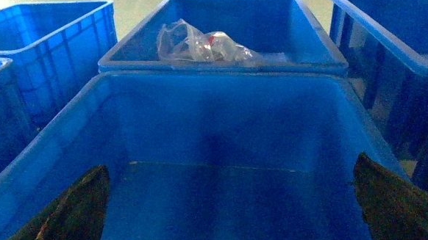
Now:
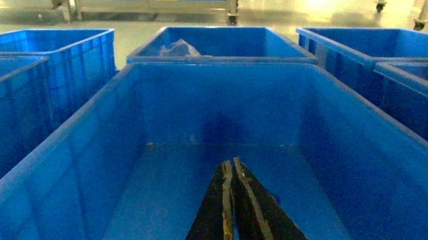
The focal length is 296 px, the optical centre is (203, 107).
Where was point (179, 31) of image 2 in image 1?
[186, 1]
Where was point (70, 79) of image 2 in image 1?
[53, 75]
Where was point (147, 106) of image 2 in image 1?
[125, 122]
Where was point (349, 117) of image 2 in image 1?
hidden
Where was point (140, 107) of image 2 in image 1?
[116, 127]
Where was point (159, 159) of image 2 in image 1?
[140, 188]
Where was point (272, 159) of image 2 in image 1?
[276, 195]
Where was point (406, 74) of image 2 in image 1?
out of view
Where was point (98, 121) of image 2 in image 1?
[21, 195]
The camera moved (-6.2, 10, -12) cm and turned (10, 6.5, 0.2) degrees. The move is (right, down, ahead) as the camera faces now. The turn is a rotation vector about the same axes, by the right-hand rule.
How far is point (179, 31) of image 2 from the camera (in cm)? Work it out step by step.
Match in image 1: (186, 1)
Lens distortion: small
With the camera's turn undone = (186, 1) rotated by (-10, -6.5, -0.2) degrees = (153, 56)
Parallax in x = 153 - 179 = -26 px
Pixels from centre = 153 - 203 = -50 px
Depth = (focal length × move right - pixels from centre × move ahead) / parallax = (296 × (-6.2) - (-50) × (-12)) / (-26) = (-1835.2 - 600) / (-26) = -2435.2 / (-26) = 93.7 cm
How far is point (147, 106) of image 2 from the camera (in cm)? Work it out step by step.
Match in image 1: (125, 122)
Lens distortion: small
With the camera's turn undone = (125, 122) rotated by (-10, -6.5, -0.2) degrees = (85, 177)
Parallax in y = 177 - 106 = 71 px
Pixels from centre = 177 - 107 = 70 px
Depth = (focal length × move down - pixels from centre × move ahead) / parallax = (296 × 10 - 70 × (-12)) / 71 = (2960 - (-840)) / 71 = 3800 / 71 = 53.5 cm
